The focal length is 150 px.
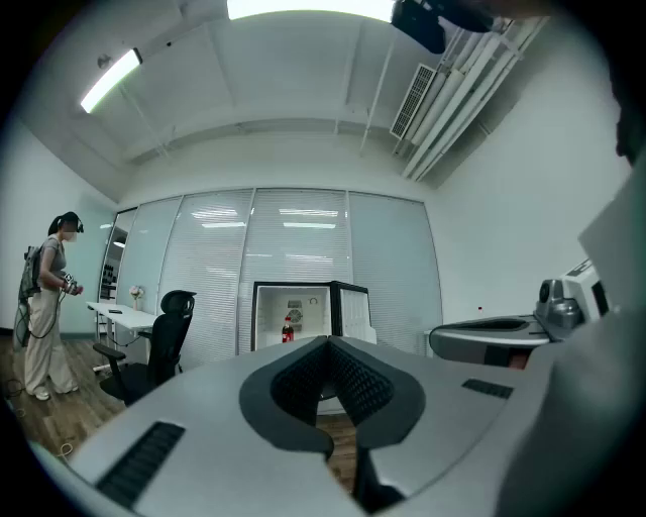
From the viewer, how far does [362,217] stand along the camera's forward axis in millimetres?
1652

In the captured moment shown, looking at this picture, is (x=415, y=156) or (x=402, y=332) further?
(x=415, y=156)

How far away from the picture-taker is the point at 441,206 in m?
1.718

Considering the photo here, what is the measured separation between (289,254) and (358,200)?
3.334 ft

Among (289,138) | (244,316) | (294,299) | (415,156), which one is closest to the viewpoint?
(294,299)

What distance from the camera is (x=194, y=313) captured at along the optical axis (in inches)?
48.76

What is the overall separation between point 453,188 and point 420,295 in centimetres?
141.8

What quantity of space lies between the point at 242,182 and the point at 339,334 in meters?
1.977

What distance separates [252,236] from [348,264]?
1.029 metres

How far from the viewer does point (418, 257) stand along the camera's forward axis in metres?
1.582

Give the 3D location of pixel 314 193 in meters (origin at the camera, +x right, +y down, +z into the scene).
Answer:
(-0.134, -0.767, 1.695)

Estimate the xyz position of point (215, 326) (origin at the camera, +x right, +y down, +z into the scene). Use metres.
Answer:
(-1.086, 0.667, 1.241)

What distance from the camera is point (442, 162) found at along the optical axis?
1622 millimetres

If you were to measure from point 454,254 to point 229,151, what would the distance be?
10.878ft

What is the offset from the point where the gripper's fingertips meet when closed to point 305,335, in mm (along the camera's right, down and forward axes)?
(-137, 428, 785)

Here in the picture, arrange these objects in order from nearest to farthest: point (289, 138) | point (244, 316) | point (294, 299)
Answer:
point (294, 299) → point (244, 316) → point (289, 138)

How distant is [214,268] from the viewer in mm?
1380

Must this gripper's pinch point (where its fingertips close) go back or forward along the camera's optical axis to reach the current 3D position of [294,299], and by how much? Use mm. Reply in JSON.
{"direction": "forward", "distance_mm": 844}

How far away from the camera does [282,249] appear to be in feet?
4.895

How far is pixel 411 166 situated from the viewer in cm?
167.1

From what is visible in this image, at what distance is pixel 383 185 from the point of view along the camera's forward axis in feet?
5.881

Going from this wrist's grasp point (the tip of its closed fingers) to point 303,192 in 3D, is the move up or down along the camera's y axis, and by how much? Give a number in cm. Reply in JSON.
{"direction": "up", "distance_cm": 83.3}

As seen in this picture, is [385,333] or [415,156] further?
[415,156]

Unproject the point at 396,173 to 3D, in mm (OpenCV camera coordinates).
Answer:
(988, -1212, 1876)

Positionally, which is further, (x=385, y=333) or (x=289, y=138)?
(x=289, y=138)

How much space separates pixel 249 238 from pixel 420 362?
1.679 meters

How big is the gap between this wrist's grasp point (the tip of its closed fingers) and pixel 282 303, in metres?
0.902
